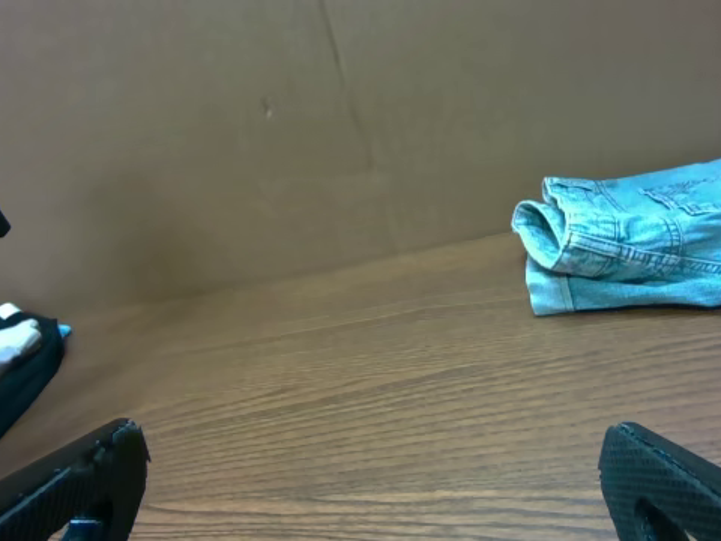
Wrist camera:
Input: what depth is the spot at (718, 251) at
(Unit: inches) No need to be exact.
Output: Approx. 15in.
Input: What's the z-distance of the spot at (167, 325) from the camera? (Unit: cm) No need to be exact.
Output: Approx. 67cm.
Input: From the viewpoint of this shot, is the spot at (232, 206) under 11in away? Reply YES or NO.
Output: NO.
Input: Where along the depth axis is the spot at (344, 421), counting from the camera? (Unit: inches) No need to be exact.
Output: Approx. 15in.
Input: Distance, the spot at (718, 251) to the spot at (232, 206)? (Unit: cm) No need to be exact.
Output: Approx. 54cm.
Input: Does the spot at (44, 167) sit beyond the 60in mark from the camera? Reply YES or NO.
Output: NO.
